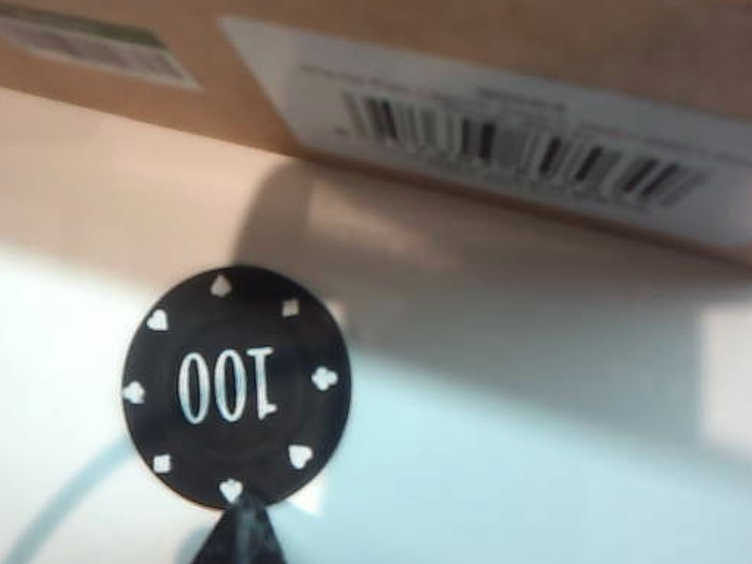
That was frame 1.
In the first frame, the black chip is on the left.
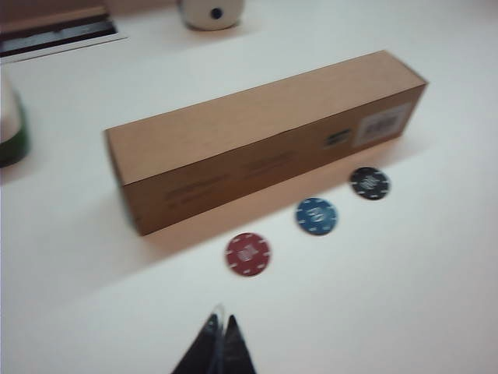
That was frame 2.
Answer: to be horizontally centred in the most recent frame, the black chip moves left.
